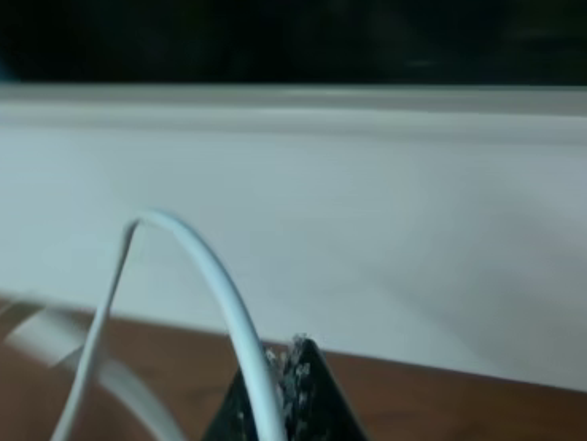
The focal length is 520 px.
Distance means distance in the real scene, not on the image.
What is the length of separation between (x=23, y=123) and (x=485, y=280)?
54.6 centimetres

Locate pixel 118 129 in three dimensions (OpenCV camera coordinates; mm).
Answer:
(-189, -98, 546)

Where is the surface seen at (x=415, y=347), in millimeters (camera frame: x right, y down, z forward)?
(154, 160, 663)

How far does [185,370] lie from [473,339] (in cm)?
39.0

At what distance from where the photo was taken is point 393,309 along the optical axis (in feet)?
2.052

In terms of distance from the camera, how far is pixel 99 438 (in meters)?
0.671

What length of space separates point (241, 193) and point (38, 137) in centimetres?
24.7

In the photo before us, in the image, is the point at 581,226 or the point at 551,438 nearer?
the point at 581,226

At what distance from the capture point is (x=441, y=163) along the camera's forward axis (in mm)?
474

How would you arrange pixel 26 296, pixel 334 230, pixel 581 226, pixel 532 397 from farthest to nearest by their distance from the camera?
pixel 26 296, pixel 532 397, pixel 334 230, pixel 581 226

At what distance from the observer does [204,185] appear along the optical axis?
22.22 inches

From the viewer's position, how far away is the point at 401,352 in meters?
0.677

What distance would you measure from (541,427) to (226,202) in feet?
1.471

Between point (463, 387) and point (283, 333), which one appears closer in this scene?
point (463, 387)

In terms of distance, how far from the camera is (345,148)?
1.612ft

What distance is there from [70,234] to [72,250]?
0.115ft

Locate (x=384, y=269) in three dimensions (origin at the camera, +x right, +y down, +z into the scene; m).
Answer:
(0.101, 0.055, 0.583)

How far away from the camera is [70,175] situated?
0.610 m

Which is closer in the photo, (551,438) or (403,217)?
(403,217)

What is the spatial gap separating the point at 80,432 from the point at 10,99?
1.434ft

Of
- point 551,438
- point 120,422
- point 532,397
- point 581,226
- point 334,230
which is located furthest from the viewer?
point 120,422

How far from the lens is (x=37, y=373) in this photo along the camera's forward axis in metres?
0.758

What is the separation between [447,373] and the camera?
26.76 inches
